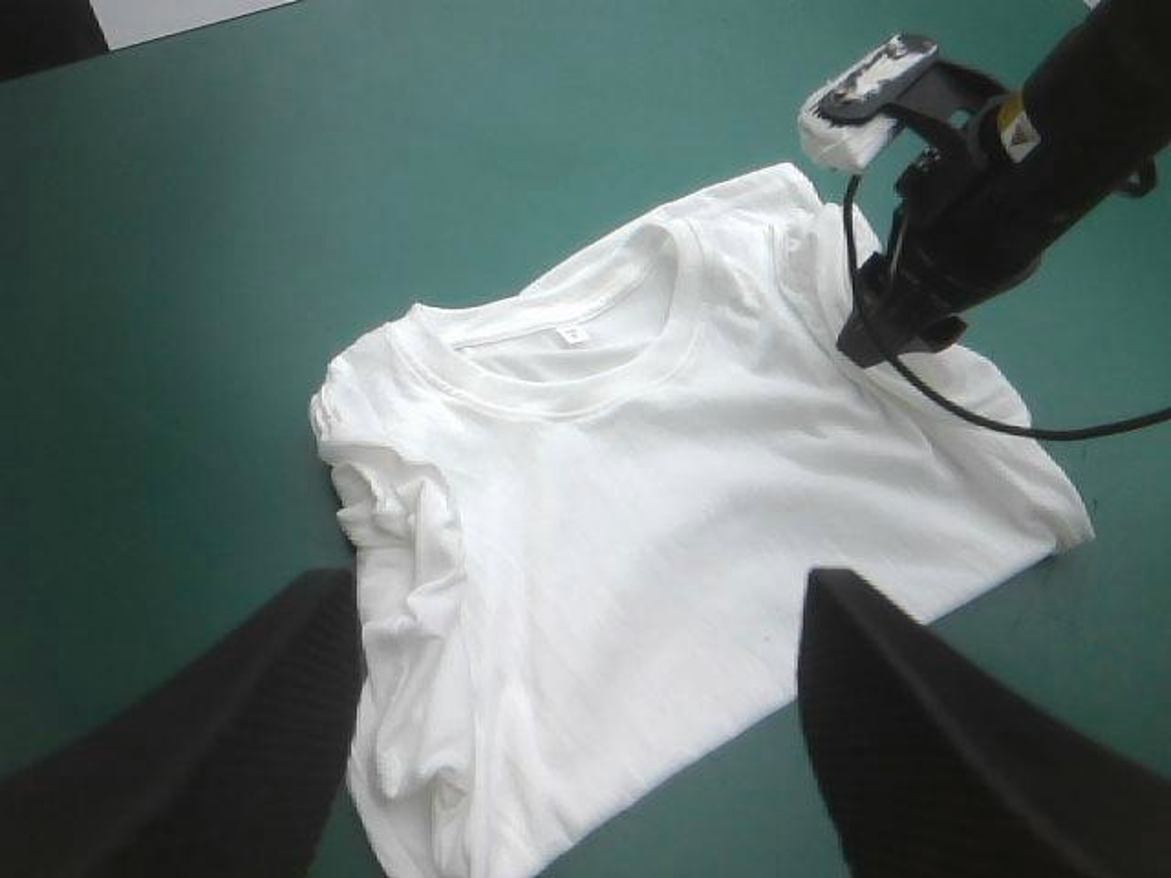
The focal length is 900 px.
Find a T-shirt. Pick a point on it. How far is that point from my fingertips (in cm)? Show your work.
Where the fingertips would meet: at (590, 631), depth ≈ 12.0 cm
T-shirt: at (599, 471), depth ≈ 49.2 cm
Ahead = object depth - fingertip depth = 49.2 - 12.0 = 37.2 cm
Right of the fingertips ≈ 1.0 cm
Down from the fingertips ≈ 1.1 cm
Straight-line distance = √(ahead² + right² + down²) = √(37.2² + 1.0² + 1.1²) = 37.2 cm
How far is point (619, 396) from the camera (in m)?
0.51
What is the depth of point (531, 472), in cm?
48.6
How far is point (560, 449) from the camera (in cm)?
49.4
